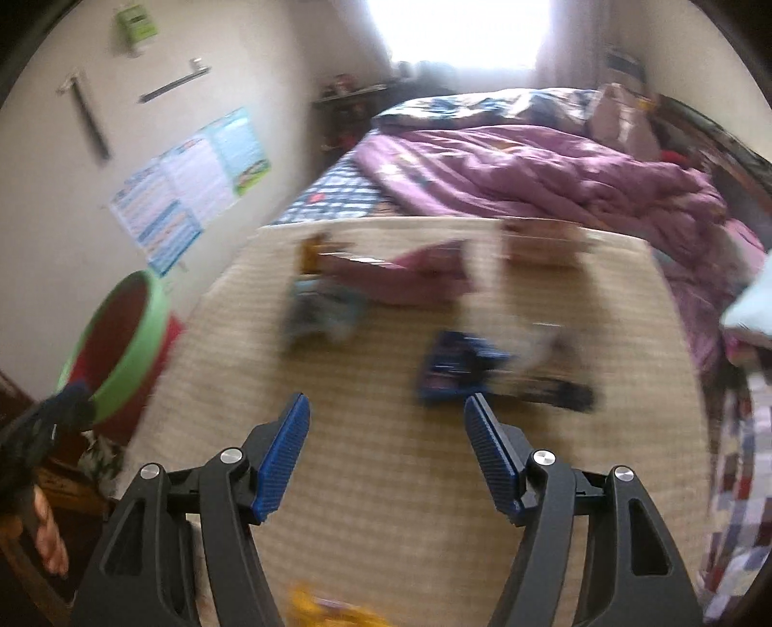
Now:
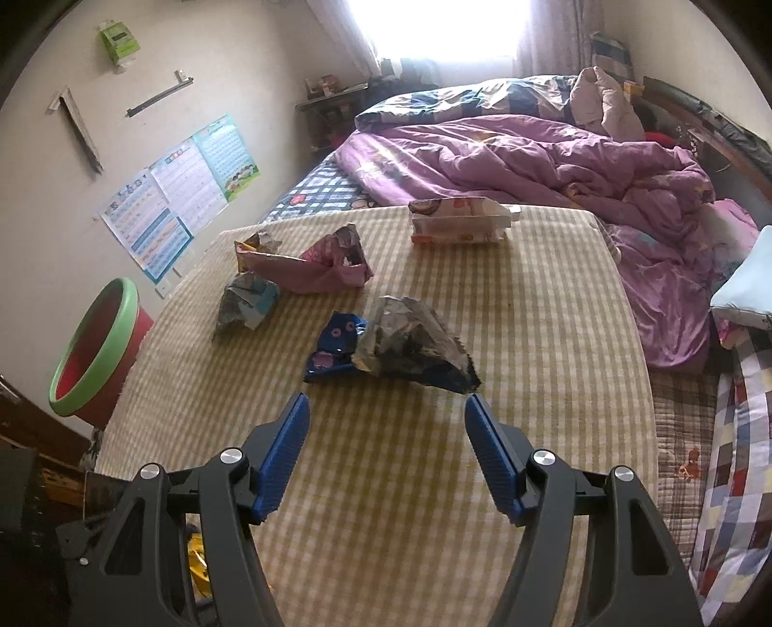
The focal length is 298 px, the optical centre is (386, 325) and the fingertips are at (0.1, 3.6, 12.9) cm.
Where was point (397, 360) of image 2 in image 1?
[528, 383]
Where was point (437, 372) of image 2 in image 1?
[565, 394]
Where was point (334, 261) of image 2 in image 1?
[440, 273]
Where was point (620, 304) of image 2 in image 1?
[680, 329]
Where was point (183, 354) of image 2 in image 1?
[237, 366]
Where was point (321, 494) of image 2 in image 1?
[442, 520]
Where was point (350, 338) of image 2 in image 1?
[470, 358]
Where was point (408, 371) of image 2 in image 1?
[536, 393]
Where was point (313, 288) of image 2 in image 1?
[407, 300]
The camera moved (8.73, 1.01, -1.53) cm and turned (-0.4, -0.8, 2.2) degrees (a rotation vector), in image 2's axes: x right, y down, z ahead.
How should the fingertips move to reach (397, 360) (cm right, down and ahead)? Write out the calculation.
Same point in image 1: (528, 383)
Lens distortion: too large to triangulate
Depth: about 18.0 cm
Right of the camera = (x - centre x) * depth / focal length = (397 - 386) * 18.0 / 298 = 0.7 cm
Down from the camera = (y - centre y) * depth / focal length = (360 - 325) * 18.0 / 298 = 2.1 cm
From the fingertips = (right, down, depth) - fingertips = (0.7, 2.1, 18.0) - (0.1, 3.6, 12.9) = (0.6, -1.5, 5.1) cm
Between the fingers? no
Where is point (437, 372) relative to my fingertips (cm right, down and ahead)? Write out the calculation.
Same point in image 1: (565, 394)
Lens distortion: too large to triangulate
Depth: about 17.9 cm
Right of the camera = (x - centre x) * depth / focal length = (437 - 386) * 17.9 / 298 = 3.1 cm
Down from the camera = (y - centre y) * depth / focal length = (372 - 325) * 17.9 / 298 = 2.8 cm
From the fingertips = (right, down, depth) - fingertips = (3.1, 2.8, 17.9) - (0.1, 3.6, 12.9) = (3.0, -0.8, 5.0) cm
Between the fingers? no
